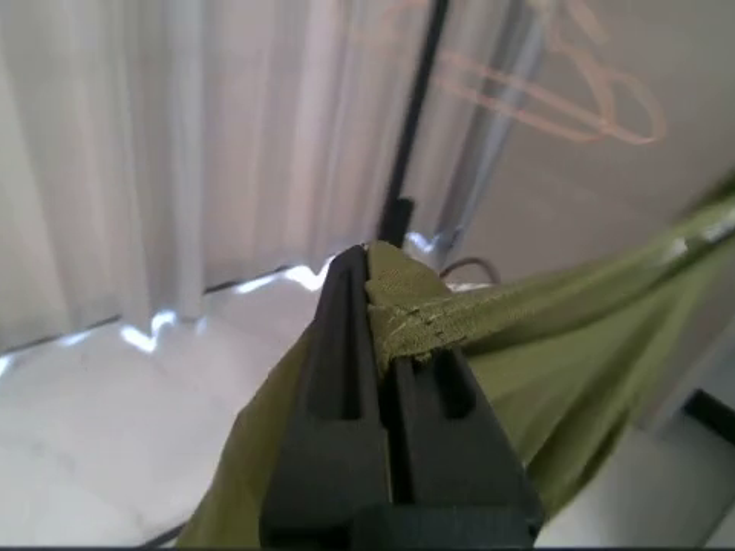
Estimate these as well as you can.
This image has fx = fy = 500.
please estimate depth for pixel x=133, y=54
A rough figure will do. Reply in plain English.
Maybe 0.97 m.
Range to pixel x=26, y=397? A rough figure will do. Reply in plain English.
Close to 1.12 m.
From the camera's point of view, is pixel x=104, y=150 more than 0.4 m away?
yes
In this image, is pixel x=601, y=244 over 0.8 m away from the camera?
yes
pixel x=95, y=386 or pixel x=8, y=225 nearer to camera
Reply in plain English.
The closer one is pixel x=8, y=225.
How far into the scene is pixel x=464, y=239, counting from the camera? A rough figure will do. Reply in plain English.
Maybe 1.74 m.
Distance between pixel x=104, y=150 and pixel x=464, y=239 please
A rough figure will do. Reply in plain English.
Around 1.15 m, point to point.
